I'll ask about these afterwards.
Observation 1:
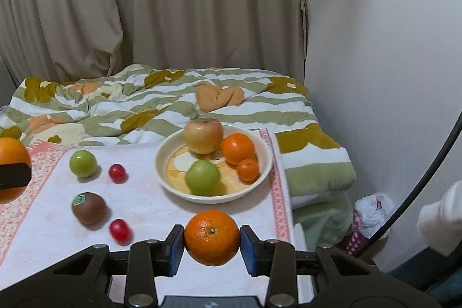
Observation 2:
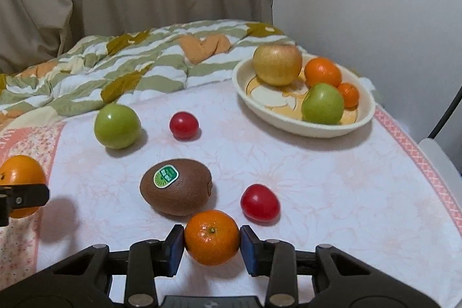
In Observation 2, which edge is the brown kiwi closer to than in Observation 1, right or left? Right
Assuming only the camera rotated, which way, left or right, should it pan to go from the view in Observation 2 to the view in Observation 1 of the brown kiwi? Right
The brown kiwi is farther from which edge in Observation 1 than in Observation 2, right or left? Right
